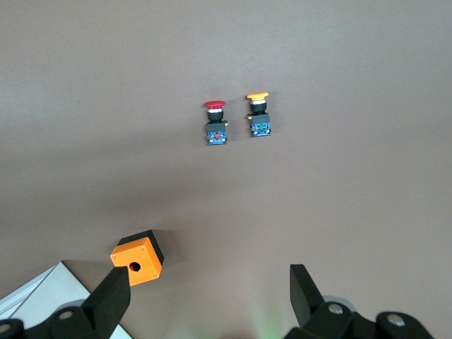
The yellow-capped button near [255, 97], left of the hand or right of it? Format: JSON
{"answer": "right"}

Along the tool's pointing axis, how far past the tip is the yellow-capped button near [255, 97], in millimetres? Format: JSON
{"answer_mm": 336}

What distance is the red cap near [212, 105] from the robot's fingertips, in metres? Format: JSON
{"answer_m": 0.36}

